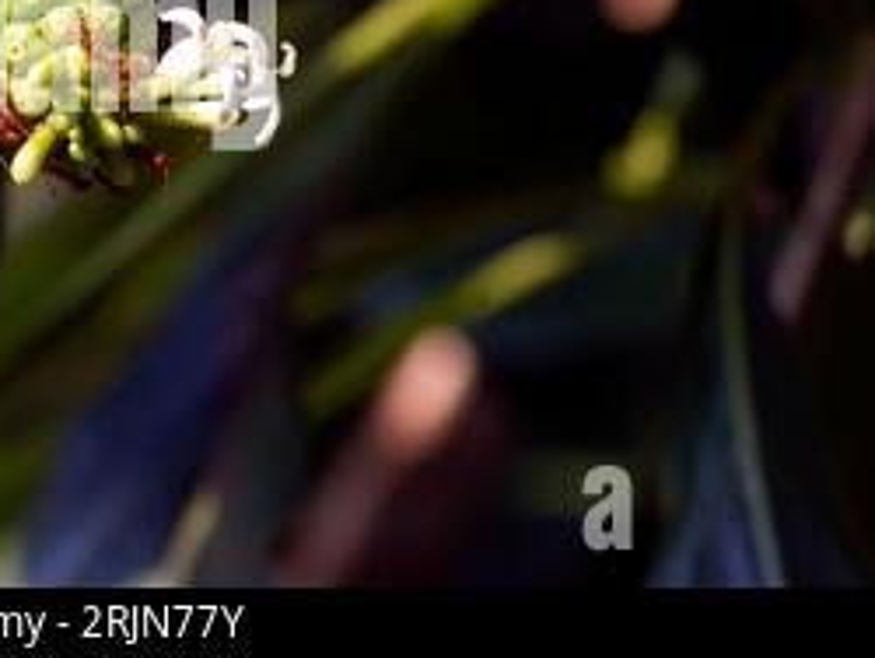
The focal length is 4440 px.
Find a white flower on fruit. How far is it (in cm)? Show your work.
Position in the image: (222, 75)
Edges: (159, 15), (278, 120)
Apparent size = sqrt((278 - 159)**2 + (120 - 15)**2) = 159 px
Physical size ~ 1.6 cm
Depth = focal length * physical size / apparent size = 4440 * 1.6 / 159 = 44.7 cm
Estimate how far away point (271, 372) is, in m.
0.650
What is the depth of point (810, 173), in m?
0.635
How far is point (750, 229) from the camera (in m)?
0.612
